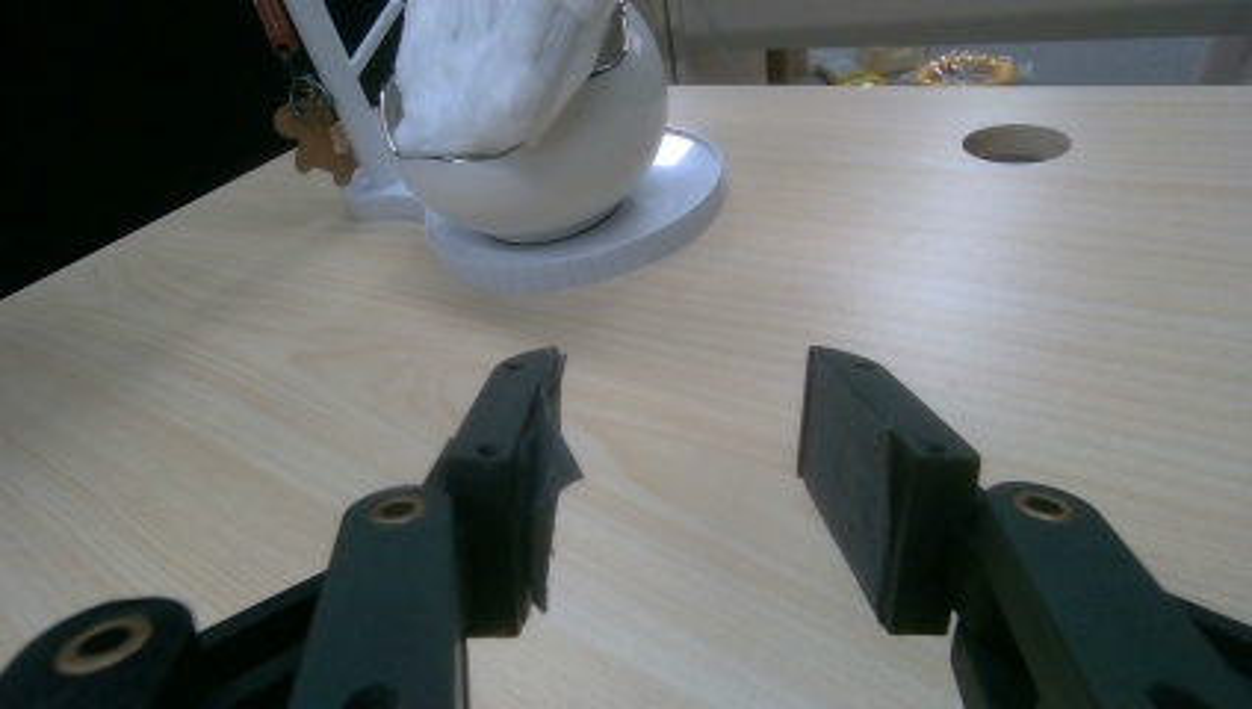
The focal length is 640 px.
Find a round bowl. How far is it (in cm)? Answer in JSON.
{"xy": [527, 196], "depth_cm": 27.3}
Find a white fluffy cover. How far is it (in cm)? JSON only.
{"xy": [497, 54], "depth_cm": 22.6}
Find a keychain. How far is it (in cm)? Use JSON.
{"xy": [305, 122], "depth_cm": 39.0}
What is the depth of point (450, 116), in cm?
25.1
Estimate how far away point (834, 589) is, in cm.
17.2
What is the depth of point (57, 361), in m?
0.35
